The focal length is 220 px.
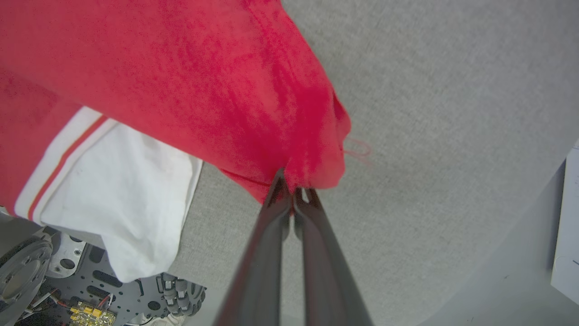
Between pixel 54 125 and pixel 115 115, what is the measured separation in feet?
0.131

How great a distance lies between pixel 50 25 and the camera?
114mm

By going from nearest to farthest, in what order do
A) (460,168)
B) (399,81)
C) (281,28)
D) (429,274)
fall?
1. (281,28)
2. (399,81)
3. (460,168)
4. (429,274)

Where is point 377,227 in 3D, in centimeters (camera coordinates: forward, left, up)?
(18.0, -7.3, -5.4)

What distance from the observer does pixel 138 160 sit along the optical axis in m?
0.140

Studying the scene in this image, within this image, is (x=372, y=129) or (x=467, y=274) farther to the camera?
(x=467, y=274)

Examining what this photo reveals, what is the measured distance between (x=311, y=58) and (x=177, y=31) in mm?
79

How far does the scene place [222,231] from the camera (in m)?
0.163

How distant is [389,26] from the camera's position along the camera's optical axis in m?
0.136

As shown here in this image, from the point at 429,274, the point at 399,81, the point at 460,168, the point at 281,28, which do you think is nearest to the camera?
the point at 281,28

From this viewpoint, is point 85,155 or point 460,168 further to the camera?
point 460,168

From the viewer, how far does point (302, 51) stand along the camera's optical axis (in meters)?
0.130

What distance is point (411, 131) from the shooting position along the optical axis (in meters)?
0.159

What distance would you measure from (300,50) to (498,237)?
0.255m

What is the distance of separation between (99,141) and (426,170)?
23.1 cm

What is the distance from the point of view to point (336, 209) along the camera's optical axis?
0.170 metres

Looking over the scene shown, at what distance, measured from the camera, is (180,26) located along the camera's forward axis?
12.3 centimetres

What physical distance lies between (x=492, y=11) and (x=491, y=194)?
14.5 centimetres

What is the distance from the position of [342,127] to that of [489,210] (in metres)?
0.168

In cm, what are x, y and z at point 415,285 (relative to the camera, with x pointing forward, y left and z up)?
(20.9, -12.3, -12.1)

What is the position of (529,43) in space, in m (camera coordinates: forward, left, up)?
(0.154, -0.181, 0.088)

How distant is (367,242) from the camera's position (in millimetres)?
184
